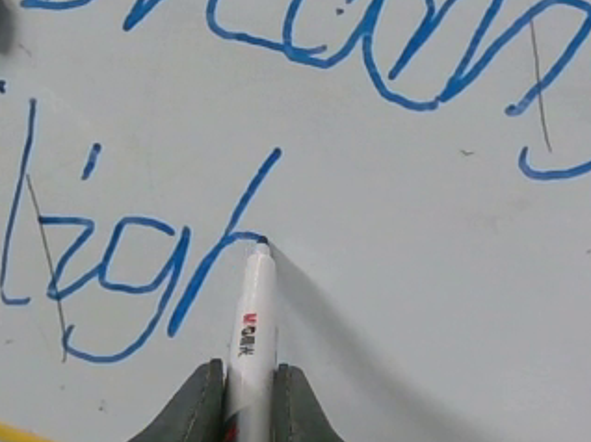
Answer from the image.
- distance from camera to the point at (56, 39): 8.1 in
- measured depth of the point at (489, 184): 7.2 in
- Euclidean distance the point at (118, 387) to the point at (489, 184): 4.7 in
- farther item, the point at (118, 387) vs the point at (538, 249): the point at (118, 387)
